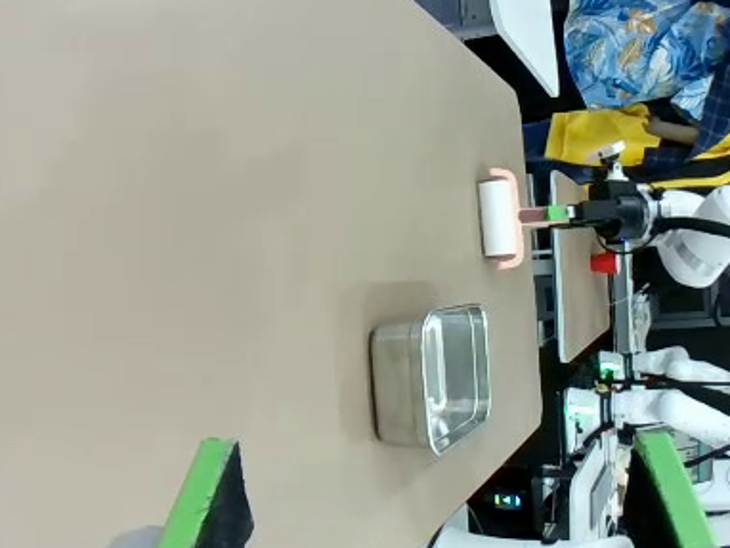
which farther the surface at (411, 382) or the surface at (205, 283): The surface at (411, 382)
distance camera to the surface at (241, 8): 45.2 centimeters
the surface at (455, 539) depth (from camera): 108.2 centimeters
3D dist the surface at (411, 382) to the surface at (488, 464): 36.6 centimeters
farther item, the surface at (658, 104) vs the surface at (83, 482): The surface at (658, 104)
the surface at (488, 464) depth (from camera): 88.2 centimeters
